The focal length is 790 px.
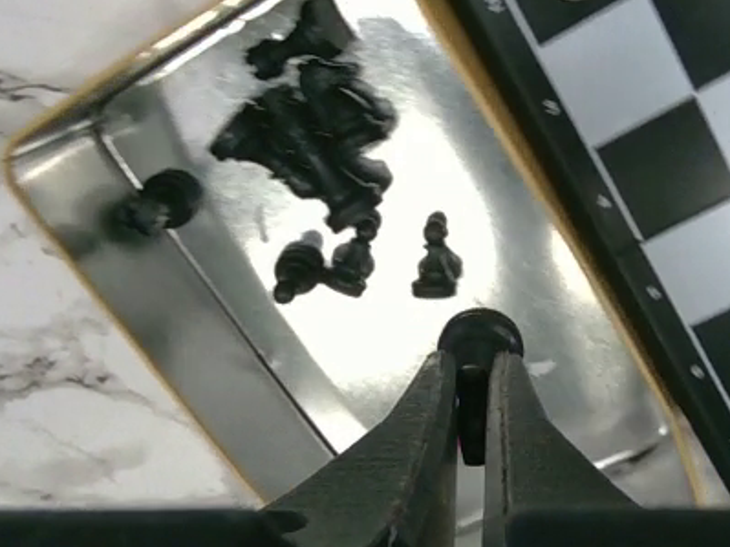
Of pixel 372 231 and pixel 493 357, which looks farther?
pixel 372 231

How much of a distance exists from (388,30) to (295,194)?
56 millimetres

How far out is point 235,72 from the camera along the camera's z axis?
24.1 cm

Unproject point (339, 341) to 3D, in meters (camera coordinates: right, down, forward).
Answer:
(-0.007, 0.023, 0.272)

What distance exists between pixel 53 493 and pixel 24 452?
0.019m

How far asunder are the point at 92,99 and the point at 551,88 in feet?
0.401

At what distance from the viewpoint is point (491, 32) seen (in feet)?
0.689

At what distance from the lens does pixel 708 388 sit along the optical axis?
0.784 ft

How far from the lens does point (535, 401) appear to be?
115 mm

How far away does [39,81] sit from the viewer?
26.0 cm

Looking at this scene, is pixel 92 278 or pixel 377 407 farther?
pixel 377 407

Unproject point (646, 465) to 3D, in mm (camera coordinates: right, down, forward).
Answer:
(101, 69, 272)

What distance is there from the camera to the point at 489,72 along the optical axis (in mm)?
215

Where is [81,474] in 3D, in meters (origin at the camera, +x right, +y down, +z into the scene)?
(-0.103, 0.075, 0.320)

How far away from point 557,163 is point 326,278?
0.081m

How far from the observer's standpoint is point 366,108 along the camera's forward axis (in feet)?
0.773

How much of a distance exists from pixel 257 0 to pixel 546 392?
152 mm

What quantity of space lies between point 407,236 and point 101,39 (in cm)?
10.7

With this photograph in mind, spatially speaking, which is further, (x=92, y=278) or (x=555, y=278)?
(x=555, y=278)

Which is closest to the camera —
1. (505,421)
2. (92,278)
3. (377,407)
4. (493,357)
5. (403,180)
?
(505,421)

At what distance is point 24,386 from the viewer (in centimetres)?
30.8

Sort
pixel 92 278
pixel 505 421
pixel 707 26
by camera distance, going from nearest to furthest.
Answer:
pixel 505 421 < pixel 707 26 < pixel 92 278

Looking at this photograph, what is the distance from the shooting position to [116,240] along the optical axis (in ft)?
0.799
